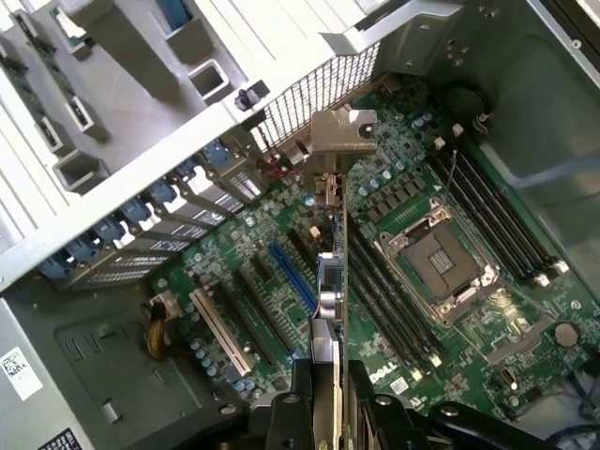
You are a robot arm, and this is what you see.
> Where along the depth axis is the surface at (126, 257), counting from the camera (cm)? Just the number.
25.8
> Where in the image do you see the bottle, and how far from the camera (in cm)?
not visible
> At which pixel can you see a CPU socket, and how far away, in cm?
(441, 258), 33.1 cm
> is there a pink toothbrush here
no
